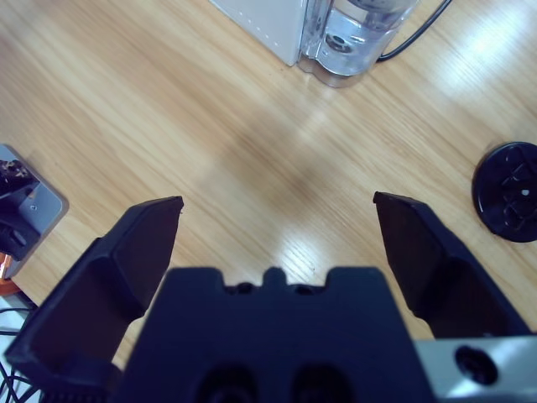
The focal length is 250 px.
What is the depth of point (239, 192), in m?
0.273
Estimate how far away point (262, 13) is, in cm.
22.9
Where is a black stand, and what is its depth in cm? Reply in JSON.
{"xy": [513, 191], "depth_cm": 26.6}
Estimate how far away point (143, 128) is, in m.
0.272
